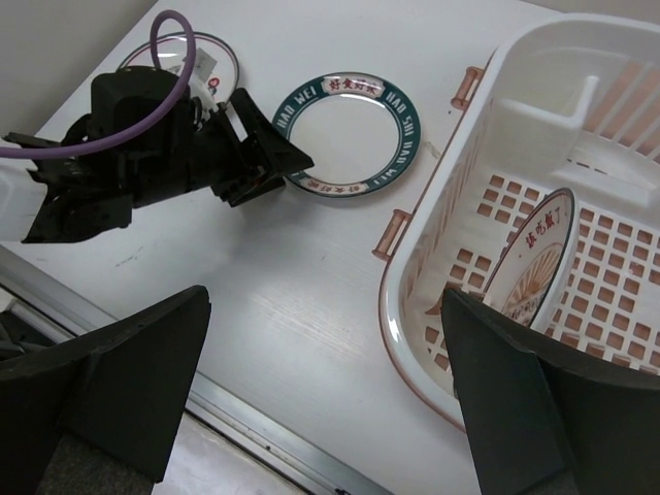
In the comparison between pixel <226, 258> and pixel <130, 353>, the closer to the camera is pixel <130, 353>.
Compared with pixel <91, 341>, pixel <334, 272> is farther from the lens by 39 cm.
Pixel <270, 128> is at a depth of 45 cm.
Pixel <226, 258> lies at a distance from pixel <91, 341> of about 42 cm.
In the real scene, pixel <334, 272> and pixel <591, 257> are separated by 29 cm, point to point.
